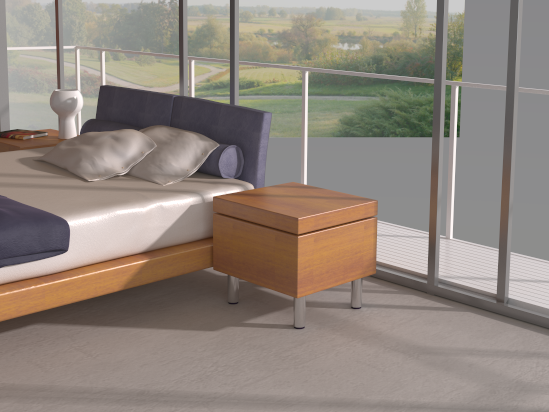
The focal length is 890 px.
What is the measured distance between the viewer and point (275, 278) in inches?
170

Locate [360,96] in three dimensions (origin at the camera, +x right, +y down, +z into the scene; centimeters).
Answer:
(247, -314, 2526)

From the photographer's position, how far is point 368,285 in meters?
4.96

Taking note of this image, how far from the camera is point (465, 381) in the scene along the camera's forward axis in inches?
146

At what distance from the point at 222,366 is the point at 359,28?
71.6ft

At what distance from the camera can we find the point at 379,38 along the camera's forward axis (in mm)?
24902

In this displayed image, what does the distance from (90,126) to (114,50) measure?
7.83 ft

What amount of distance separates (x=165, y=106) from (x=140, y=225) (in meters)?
1.39

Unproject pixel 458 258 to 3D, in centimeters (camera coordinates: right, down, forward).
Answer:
(109, 31, 519)

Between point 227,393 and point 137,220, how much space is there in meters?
1.12

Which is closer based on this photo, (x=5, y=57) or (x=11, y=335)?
(x=11, y=335)

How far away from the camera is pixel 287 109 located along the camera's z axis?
2525 centimetres

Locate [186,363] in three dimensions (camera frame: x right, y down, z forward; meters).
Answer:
(-0.37, 0.68, 3.96)

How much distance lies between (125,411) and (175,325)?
2.98 ft

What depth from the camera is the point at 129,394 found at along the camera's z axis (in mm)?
3666

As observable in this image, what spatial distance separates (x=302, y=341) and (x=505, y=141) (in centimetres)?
139

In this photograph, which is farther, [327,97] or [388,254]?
[327,97]

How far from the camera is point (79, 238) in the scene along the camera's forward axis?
4217 mm

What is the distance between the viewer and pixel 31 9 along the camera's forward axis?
24312 millimetres

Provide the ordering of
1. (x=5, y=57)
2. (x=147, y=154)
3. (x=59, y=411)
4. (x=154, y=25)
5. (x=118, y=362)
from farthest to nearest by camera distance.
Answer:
(x=154, y=25) → (x=5, y=57) → (x=147, y=154) → (x=118, y=362) → (x=59, y=411)

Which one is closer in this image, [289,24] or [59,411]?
[59,411]

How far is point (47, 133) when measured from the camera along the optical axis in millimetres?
6612

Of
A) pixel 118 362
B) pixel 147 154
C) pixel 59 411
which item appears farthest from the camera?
pixel 147 154
